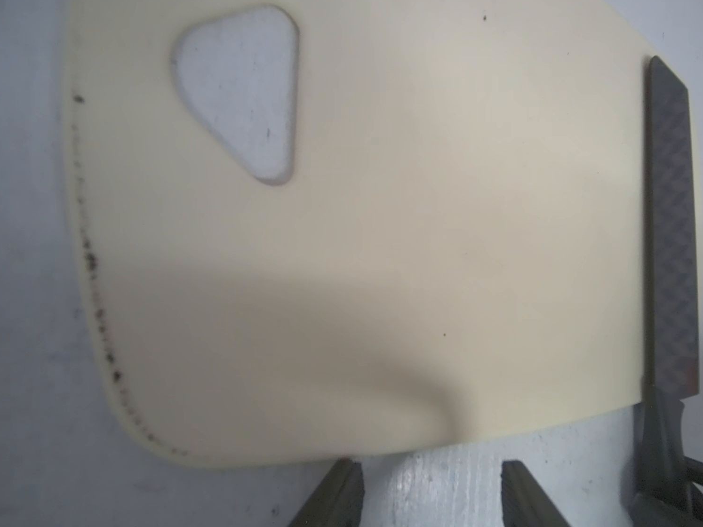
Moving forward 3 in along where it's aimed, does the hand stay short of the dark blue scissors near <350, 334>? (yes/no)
I don't see any dark blue scissors in this image.
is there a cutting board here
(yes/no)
yes
